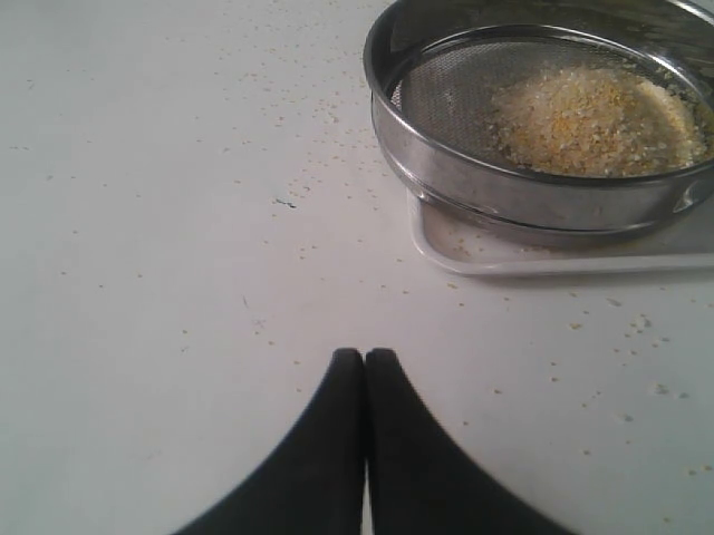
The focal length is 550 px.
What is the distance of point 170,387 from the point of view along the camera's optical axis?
0.246 meters

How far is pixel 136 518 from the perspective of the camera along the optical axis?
0.209m

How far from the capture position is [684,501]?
197mm

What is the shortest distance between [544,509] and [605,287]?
0.110 meters

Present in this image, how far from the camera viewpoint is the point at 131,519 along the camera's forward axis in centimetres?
20.9

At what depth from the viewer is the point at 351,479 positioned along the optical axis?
0.234 ft

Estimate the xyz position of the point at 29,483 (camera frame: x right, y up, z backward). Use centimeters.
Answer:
(-13.0, -9.6, -22.2)

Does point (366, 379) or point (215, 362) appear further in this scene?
point (215, 362)

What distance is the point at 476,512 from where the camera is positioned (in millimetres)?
63

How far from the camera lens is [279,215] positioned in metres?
0.313

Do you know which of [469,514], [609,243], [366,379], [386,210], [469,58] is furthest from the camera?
[469,58]

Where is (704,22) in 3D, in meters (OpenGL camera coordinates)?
(0.201, 0.127, -0.319)

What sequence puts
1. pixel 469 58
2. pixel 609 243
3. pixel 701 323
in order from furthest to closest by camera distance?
pixel 469 58 → pixel 609 243 → pixel 701 323

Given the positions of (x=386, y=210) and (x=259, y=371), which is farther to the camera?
(x=386, y=210)

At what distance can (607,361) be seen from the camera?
0.236 m

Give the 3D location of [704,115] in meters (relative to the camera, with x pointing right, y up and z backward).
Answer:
(0.202, 0.074, -0.321)

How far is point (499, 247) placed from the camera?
0.923 ft

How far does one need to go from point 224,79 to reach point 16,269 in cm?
19.6

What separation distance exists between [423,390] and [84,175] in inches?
10.10

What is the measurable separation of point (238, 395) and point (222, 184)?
5.63 inches

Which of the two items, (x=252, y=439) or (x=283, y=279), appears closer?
(x=252, y=439)

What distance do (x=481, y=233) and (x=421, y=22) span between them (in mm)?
155

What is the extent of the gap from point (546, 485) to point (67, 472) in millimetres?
187
